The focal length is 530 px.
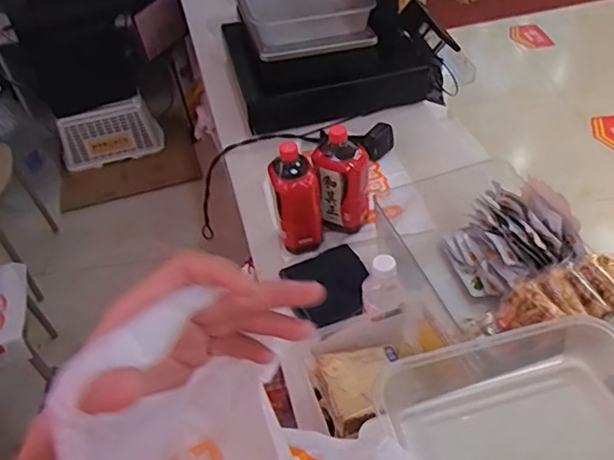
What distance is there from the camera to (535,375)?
52.5cm

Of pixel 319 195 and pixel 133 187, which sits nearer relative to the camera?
pixel 319 195

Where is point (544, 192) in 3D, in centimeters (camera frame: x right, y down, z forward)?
(37.5, -5.9, 81.1)

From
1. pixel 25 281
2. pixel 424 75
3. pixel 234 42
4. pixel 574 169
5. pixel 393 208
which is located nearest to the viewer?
pixel 393 208

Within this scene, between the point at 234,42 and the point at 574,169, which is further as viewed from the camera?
the point at 574,169

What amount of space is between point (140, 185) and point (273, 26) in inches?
55.63

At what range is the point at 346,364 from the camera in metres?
0.702

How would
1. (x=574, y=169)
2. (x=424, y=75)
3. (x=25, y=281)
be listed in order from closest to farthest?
(x=424, y=75) < (x=25, y=281) < (x=574, y=169)

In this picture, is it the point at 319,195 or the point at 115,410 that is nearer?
the point at 115,410

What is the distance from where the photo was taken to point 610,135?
6.819 ft

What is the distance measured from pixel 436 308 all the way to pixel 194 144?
5.720 ft

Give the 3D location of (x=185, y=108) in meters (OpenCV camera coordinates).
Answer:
(-0.531, -0.536, 2.374)

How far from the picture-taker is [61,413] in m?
0.237

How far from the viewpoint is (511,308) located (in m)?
0.686

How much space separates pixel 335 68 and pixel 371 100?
114 millimetres

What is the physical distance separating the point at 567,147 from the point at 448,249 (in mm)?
1607

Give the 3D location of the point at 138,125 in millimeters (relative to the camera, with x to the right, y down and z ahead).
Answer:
(-737, -457, 2381)

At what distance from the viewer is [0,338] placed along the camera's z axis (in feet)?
4.289

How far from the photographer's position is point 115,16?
2.287 metres

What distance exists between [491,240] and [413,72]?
1.641 feet

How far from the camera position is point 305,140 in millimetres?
1138

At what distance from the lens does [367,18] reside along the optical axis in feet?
3.541

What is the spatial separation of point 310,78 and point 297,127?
112mm
